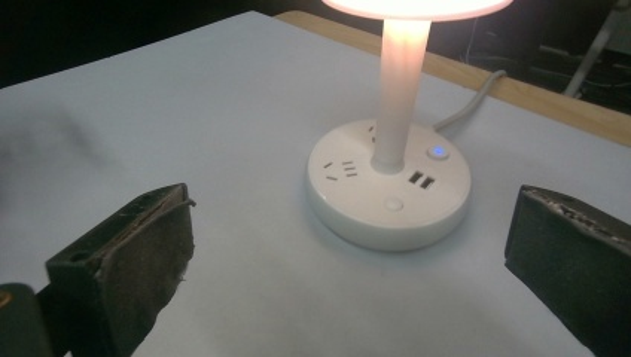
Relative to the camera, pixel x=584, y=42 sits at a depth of 148.9 centimetres.
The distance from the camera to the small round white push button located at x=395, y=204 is 20.5 centimetres.
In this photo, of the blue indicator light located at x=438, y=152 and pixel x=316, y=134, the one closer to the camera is the blue indicator light located at x=438, y=152.
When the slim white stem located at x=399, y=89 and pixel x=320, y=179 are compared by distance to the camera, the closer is the slim white stem located at x=399, y=89.
